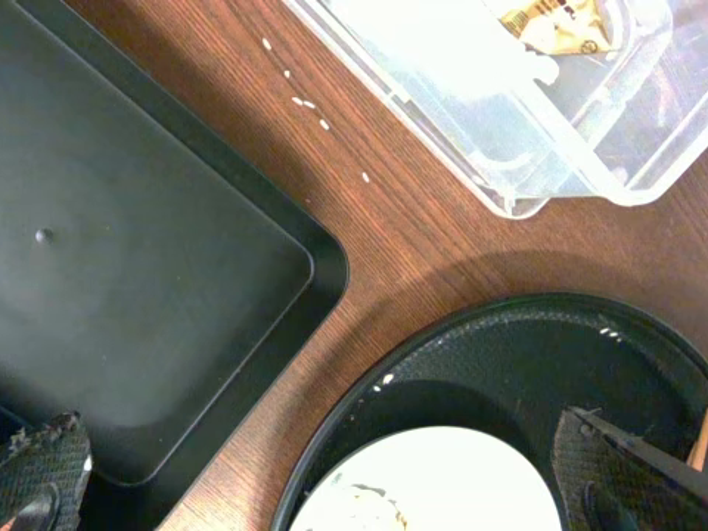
tcp to the shallow black tray at (136, 317) along the approach axis, how far
Answer in a sentence.
Projected onto the approach axis, the distance from the fingertips to the shallow black tray at (136, 317) comes to 14.9 centimetres.
For the shallow black tray at (136, 317), what's the left/right correction for the gripper? Answer in a sentence.
The horizontal offset in the image from the tool tip to the shallow black tray at (136, 317) is 10.2 centimetres to the left.
